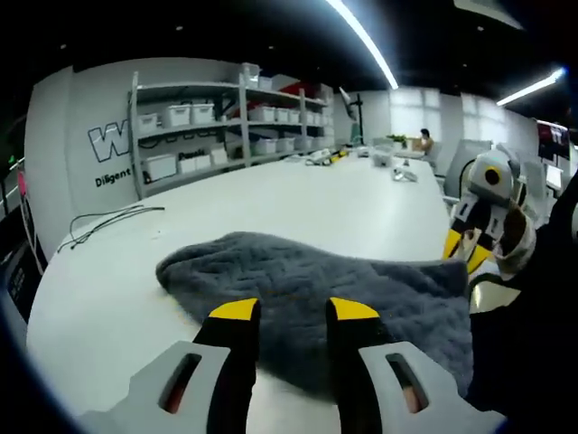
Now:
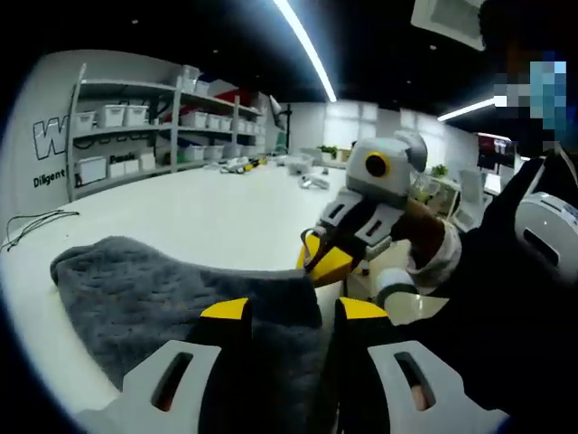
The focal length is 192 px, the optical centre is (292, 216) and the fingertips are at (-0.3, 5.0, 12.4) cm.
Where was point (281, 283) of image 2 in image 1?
[450, 268]
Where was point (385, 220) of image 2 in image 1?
[498, 218]
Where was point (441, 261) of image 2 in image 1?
[521, 249]
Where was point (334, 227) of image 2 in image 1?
[464, 223]
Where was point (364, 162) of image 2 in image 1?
[484, 174]
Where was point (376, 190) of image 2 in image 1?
[491, 195]
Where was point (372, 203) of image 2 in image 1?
[487, 204]
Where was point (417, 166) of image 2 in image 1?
[515, 175]
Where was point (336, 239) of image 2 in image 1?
[466, 232]
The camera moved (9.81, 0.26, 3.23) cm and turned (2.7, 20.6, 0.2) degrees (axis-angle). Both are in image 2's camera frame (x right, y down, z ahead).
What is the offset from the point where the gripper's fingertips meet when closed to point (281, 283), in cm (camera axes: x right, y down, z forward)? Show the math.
In image 1: (450, 268)
Lens distortion: too large to triangulate
Depth by eye ≈ 14.2 cm
Right of the camera ≈ -0.8 cm
Down from the camera ≈ 5.2 cm
Offset = (right, down, depth) − fingertips = (-0.8, 5.2, 14.2) − (-0.3, 5.0, 12.4) = (-0.5, 0.2, 1.8) cm
Between the fingers? no
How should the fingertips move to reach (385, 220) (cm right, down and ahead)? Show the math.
In image 1: (498, 218)
Lens distortion: too large to triangulate
Depth by eye ≈ 17.3 cm
Right of the camera ≈ 9.1 cm
Down from the camera ≈ 0.4 cm
Offset = (right, down, depth) − fingertips = (9.1, 0.4, 17.3) − (-0.3, 5.0, 12.4) = (9.4, -4.6, 4.9) cm
Between the fingers? no
